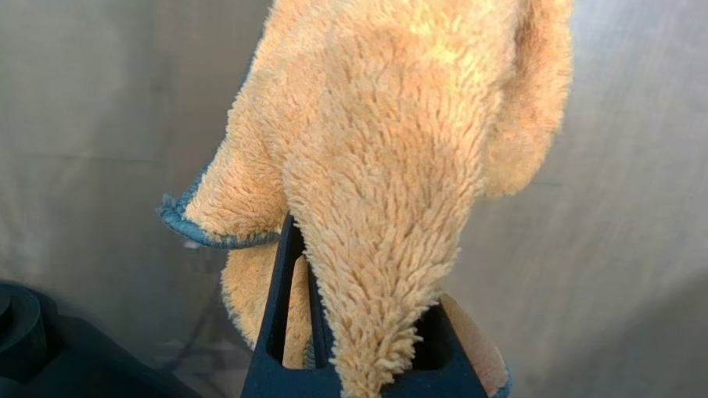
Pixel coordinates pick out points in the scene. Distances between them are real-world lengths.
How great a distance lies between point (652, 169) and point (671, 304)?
0.483 ft

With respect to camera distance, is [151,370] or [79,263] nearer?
[79,263]

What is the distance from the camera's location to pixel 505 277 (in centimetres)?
50.4

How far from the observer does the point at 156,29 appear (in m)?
0.409

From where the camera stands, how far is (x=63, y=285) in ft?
1.605

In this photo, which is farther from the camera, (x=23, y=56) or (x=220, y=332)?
(x=220, y=332)

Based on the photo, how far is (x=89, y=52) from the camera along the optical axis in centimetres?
41.1

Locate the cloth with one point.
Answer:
[393, 127]

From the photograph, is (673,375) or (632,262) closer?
(632,262)

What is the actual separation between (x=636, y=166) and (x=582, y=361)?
0.212 meters

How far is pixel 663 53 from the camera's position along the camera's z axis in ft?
1.398

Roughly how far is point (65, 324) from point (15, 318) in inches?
3.03

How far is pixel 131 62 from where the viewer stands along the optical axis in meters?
0.416

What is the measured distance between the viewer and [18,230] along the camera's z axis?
46.5cm

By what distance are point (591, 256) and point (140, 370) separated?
1.580 feet

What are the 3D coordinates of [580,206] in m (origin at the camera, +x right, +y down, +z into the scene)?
(0.201, 0.007, 0.473)

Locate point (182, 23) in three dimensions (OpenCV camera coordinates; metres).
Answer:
(-0.142, -0.145, 0.408)

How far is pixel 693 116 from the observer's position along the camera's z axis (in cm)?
44.5
